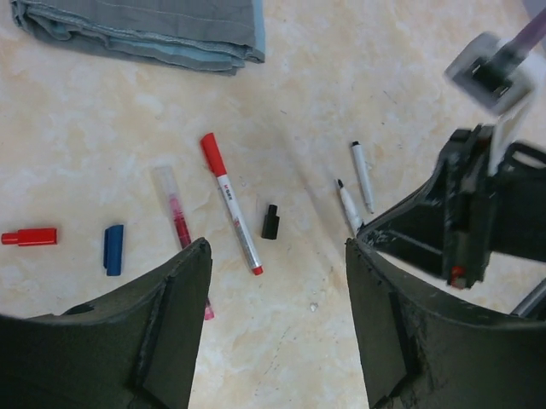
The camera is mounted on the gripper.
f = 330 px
### To approach the blue cap at pixel (113, 233) from its side facing away from the gripper, should you come in from the left or right, in the camera's view?
left

### Would the blue cap at pixel (113, 233) survive a crop that discards everything to the right of the gripper?
yes

